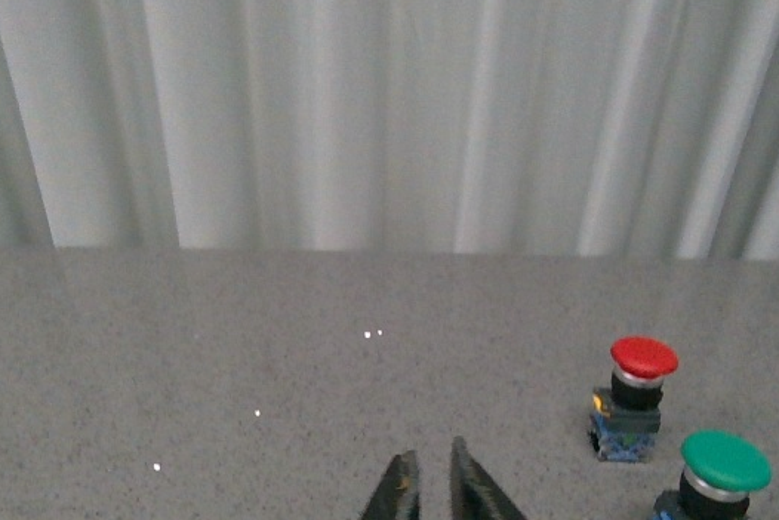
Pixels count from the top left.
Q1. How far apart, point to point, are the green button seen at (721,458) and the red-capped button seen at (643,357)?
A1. About 3.3 inches

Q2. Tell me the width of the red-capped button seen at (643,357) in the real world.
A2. About 1.5 inches

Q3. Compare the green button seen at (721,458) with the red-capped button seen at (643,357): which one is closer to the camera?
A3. The green button

